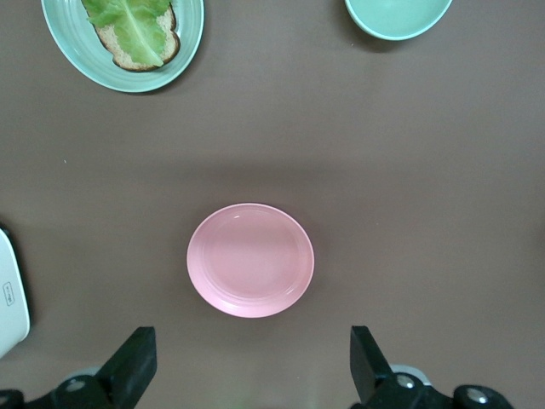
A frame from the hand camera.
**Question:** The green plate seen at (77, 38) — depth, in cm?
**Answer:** about 42.6 cm

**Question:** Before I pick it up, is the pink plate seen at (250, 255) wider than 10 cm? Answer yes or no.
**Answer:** yes

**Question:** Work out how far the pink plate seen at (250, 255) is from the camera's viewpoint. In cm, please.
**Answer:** about 53.6 cm

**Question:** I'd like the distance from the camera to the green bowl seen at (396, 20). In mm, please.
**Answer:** about 419 mm

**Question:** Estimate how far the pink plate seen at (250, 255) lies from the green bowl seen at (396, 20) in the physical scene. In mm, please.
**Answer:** about 389 mm

